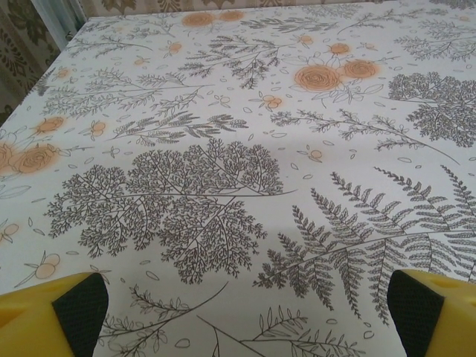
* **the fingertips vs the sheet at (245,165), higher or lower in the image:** lower
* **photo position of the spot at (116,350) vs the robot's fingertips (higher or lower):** lower
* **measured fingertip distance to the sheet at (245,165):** 118 millimetres
